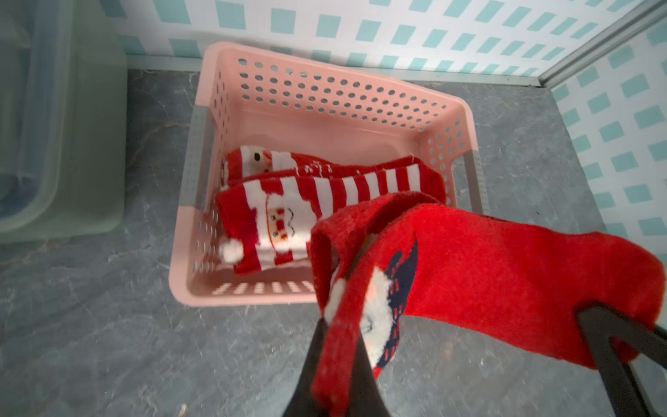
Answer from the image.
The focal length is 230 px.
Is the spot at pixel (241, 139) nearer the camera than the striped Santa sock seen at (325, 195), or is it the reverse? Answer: The striped Santa sock seen at (325, 195).
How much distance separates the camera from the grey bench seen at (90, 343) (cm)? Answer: 20cm.
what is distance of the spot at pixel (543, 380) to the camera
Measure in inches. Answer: 13in.
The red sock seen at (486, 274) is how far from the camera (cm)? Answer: 15cm.
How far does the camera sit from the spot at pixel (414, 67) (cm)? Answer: 43cm.
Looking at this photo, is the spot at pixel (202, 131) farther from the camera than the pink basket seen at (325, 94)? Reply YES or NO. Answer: NO.
